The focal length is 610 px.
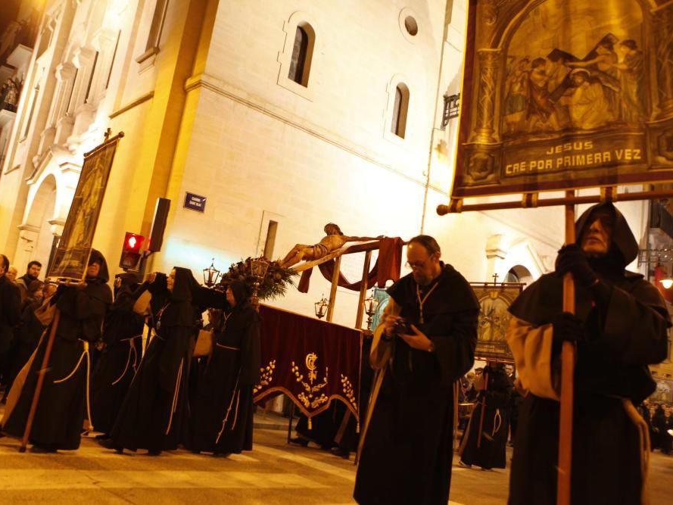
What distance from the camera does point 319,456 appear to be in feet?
25.2

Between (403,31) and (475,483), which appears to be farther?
(403,31)

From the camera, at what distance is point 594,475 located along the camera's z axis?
8.42 feet

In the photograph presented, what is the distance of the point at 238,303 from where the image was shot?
6702 millimetres

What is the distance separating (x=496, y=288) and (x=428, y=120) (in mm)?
7714

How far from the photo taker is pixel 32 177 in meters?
18.1

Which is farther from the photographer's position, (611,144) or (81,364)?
(81,364)

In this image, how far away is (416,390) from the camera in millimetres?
3569

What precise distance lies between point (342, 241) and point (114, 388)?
148 inches

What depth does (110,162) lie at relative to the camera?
19.7ft

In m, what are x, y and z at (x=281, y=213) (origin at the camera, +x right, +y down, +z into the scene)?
(-1.19, -0.84, 13.02)

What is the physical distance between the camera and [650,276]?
84.5ft

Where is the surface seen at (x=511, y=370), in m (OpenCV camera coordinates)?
(4.29, 2.90, 15.05)

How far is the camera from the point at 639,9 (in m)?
3.42

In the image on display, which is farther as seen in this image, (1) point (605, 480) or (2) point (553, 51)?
(2) point (553, 51)

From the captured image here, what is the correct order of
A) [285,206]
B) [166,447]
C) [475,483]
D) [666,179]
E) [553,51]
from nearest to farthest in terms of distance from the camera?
1. [666,179]
2. [553,51]
3. [166,447]
4. [475,483]
5. [285,206]

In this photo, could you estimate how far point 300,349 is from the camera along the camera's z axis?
7.54m

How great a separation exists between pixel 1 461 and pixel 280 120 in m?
9.82

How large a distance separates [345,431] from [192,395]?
2.31m

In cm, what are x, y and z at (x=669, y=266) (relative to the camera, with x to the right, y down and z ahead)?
(1692, 73, 3133)

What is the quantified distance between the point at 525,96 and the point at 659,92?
731 mm

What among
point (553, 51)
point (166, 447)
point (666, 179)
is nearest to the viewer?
point (666, 179)

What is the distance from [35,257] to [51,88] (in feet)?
20.4
